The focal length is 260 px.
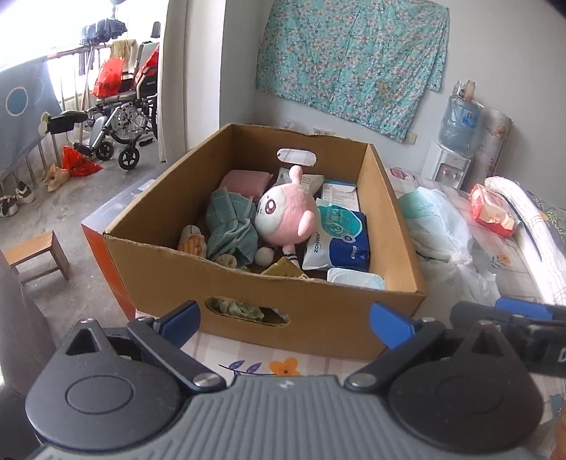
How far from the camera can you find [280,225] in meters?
0.333

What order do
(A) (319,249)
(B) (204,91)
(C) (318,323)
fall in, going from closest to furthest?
(C) (318,323) → (A) (319,249) → (B) (204,91)

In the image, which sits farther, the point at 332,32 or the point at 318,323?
the point at 332,32

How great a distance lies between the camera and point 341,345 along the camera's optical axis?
0.254 m

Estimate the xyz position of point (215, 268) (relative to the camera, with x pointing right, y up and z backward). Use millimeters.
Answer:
(-56, -19, -206)

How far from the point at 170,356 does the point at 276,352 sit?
222mm

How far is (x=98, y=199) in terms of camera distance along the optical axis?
1288 millimetres

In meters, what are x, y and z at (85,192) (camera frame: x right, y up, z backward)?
(-1.304, 0.338, -1.341)

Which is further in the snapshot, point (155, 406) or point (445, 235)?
point (445, 235)

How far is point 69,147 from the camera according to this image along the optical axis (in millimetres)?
1304

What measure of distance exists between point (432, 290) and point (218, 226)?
294 mm

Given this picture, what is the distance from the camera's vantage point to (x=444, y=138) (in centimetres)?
157.7

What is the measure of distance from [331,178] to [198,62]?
1374 millimetres

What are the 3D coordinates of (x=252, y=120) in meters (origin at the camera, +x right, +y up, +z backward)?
(-0.280, 1.001, -1.973)

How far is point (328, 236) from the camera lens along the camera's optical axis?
35.8cm

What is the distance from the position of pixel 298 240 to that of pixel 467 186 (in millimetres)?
2006

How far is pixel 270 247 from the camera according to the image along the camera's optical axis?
36.4cm

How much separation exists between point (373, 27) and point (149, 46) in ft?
5.138

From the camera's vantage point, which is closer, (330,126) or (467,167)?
(467,167)

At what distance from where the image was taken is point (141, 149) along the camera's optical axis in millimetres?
1828

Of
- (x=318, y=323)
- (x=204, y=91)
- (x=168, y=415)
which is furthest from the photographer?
(x=204, y=91)

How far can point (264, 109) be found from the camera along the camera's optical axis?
1.931 metres

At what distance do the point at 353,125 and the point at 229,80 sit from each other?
0.997 meters
